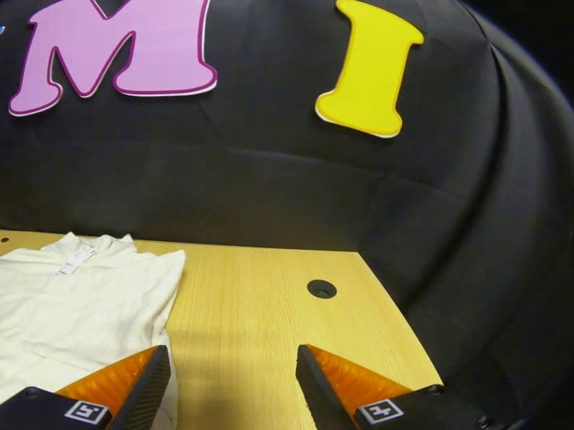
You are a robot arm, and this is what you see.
**For this image, determine the depth of pixel <171, 255>. A rough figure will do.**
roughly 14 inches

**Could you tell me how far apart pixel <160, 216> and the wooden table at <254, 322> really are? A rough figure will do.**
roughly 11 inches

**Check whether the distance from the camera to the wooden table at <254, 322> is below 30 inches. Return a boolean.**
true

**what is distance of pixel <160, 216> to the camera
A rough figure will do.**
roughly 17 inches

**At what distance from the camera does pixel <49, 274> appear? A rough figure will do.**
roughly 11 inches

**Compute the depth of pixel <93, 219> in camera coordinates. A rough figure will do.**
roughly 16 inches

**Please report the distance between the lens and pixel <318, 64>. A rough figure will do.**
roughly 13 inches

**So is pixel <273, 105> further from the camera than 6 inches, would you say? Return a boolean.**
true

